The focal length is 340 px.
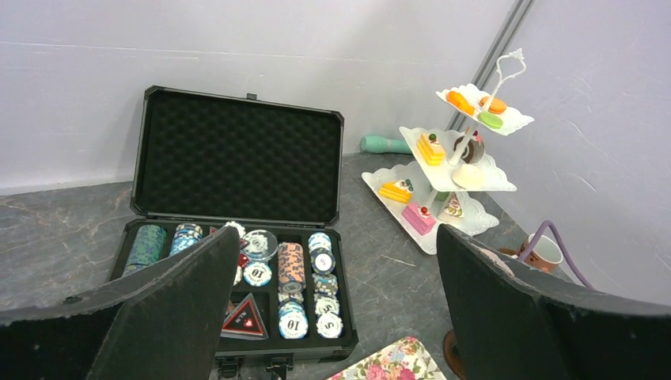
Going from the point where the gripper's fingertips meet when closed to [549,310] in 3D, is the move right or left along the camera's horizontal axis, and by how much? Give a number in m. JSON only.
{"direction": "right", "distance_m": 0.046}

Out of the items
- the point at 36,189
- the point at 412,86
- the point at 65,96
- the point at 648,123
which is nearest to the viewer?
the point at 65,96

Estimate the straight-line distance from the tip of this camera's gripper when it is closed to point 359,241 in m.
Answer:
0.522

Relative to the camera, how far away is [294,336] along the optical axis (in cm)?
45.4

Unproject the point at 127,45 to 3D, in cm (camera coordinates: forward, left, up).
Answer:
(51.0, 32.1, 22.0)

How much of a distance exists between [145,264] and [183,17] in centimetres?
36.9

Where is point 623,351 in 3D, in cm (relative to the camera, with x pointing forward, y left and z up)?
(5.5, -4.6, -2.6)

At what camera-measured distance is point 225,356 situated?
41.2cm

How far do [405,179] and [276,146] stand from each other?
1.078 feet

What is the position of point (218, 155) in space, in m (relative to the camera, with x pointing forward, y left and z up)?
(0.577, 0.207, 0.060)

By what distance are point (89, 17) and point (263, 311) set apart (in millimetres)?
471

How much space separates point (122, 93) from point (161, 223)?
0.741 feet

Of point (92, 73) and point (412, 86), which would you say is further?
point (412, 86)

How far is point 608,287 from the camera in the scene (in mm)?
720

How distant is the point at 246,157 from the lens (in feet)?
1.933

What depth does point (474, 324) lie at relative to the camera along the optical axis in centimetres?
10.9

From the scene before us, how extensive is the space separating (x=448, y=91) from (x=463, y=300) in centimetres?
58.0

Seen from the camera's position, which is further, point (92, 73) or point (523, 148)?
point (523, 148)

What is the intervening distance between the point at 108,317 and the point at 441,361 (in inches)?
22.15

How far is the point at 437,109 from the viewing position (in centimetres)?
93.8

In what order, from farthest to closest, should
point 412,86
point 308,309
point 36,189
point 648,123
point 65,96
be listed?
point 412,86
point 648,123
point 36,189
point 65,96
point 308,309

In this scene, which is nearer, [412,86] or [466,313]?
[466,313]

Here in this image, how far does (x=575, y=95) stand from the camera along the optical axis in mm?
724

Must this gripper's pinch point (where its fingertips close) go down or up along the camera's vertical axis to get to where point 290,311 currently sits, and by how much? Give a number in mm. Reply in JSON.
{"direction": "down", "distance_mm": 148}

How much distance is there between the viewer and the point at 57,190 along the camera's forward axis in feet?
1.893

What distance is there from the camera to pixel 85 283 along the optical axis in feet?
1.573

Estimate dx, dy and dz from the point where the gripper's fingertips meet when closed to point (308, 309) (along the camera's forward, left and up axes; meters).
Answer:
(0.337, 0.045, -0.150)
